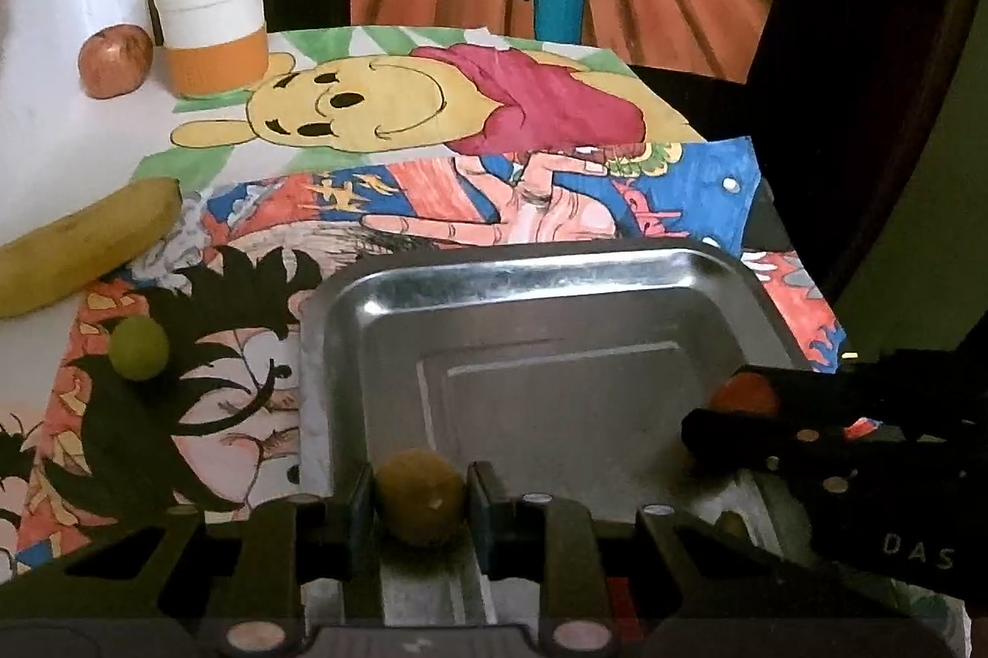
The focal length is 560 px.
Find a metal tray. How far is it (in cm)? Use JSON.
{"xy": [561, 363], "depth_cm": 21.6}
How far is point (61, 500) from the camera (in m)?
0.17
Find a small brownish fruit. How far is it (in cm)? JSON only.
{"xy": [420, 489], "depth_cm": 13.9}
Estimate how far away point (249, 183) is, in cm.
27.6
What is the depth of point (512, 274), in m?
0.24
